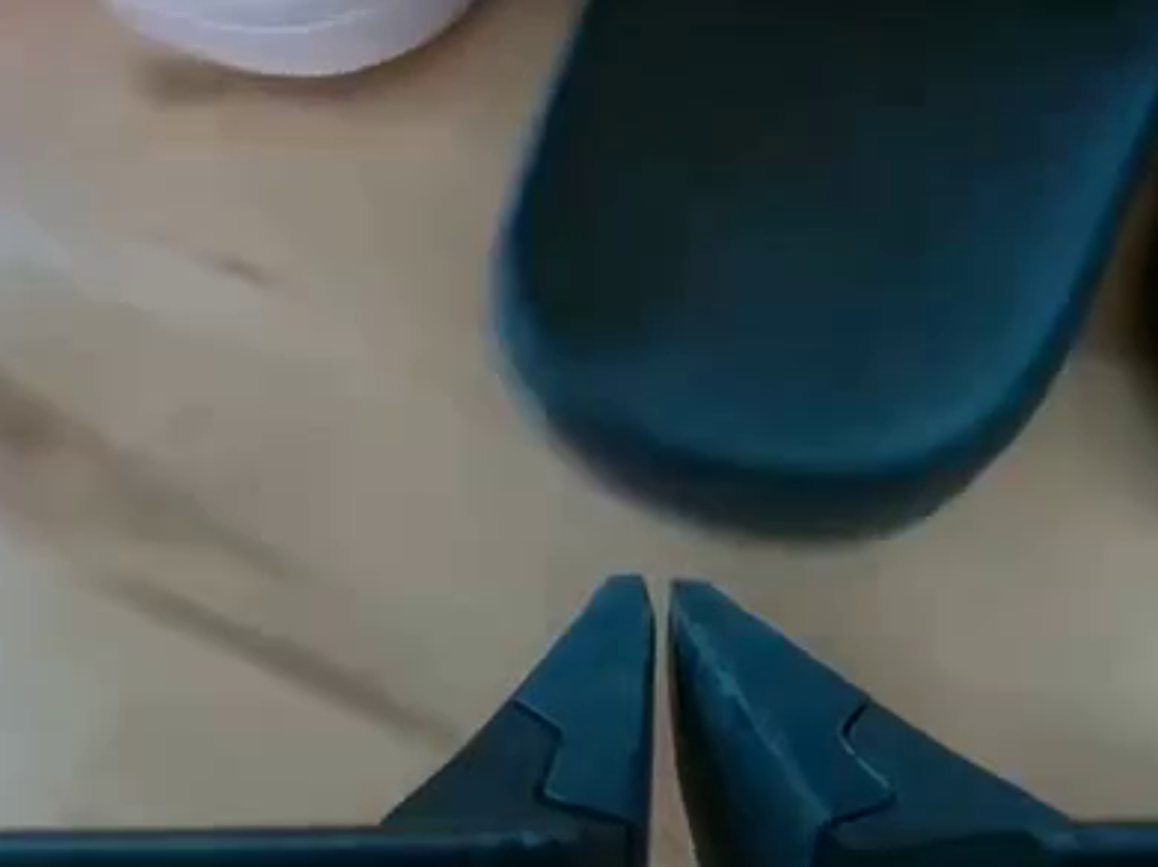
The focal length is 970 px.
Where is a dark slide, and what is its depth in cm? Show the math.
Location: (853, 120)
Opposite edges: (565, 62), (1099, 270)
Size in pixels = √((1099 - 565)² + (270 - 62)²) = 573 px
Real size ≈ 7.4 cm
Distance = focal length × real size / size in pixels = 970 × 7.4 / 573 = 12.5 cm
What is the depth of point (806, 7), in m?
0.13
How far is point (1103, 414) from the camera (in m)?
0.14
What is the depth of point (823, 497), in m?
0.11
